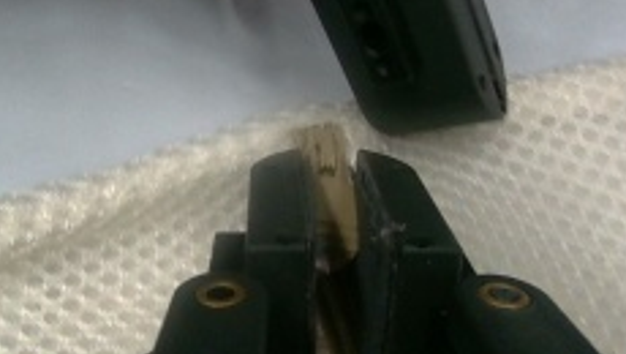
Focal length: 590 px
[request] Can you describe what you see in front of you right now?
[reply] My two dark gripper jaws are close together, with a light tan piece showing between them. Beneath and beyond them is a pale, textured sheet of material, with a plain greyish surface behind it. A dark, rounded-cornered object extends in from the top of the view.
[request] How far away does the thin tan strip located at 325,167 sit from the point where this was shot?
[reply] 10.0 cm
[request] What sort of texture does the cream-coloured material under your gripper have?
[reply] It has a repeating mesh-like pattern of small dimples.
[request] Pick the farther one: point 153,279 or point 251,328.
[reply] point 153,279
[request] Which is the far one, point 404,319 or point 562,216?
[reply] point 562,216
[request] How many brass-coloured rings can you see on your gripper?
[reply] I can see two brass-coloured rings.
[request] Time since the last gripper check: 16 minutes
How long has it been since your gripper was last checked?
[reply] 16 minutes
